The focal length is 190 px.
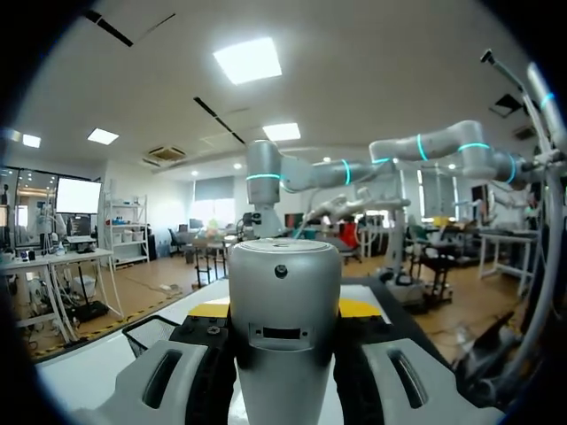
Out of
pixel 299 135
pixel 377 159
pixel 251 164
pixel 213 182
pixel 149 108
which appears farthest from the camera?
pixel 213 182

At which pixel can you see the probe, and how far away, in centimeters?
(283, 328), 6.7 centimeters

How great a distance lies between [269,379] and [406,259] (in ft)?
12.144

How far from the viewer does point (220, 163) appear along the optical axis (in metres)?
4.384

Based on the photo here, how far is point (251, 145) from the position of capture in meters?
0.526

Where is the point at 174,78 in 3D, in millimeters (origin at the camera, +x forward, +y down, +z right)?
(1368, -1591, -1284)

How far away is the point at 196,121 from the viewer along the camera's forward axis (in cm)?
246.1

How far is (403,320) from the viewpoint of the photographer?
1.117ft

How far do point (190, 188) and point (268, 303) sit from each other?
643.4cm

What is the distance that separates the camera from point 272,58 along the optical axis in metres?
1.353

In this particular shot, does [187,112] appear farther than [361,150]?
No

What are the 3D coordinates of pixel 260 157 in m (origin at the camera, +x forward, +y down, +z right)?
(0.510, -0.176, -0.077)

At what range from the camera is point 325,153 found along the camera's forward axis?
409.2 cm

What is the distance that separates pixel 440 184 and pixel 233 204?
18.346ft

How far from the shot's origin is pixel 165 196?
15.452ft

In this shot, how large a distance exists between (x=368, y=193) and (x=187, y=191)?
575.7cm

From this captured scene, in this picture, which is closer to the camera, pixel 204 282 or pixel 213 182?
pixel 204 282

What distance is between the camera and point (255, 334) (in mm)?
69
